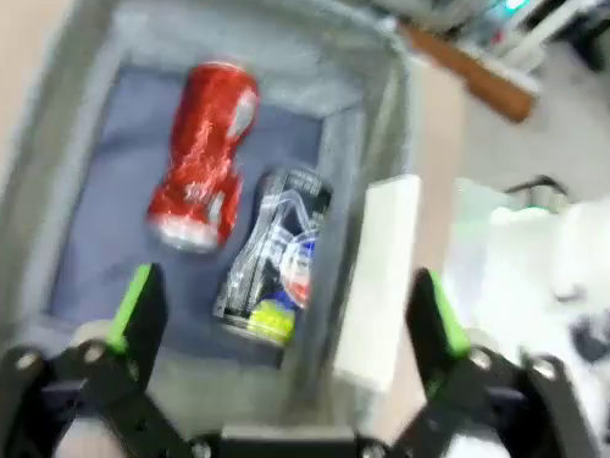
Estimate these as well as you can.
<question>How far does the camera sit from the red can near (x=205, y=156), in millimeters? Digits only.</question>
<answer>272</answer>
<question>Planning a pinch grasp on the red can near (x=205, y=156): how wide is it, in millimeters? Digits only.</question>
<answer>44</answer>
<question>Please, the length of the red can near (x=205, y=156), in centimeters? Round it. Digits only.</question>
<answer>13</answer>
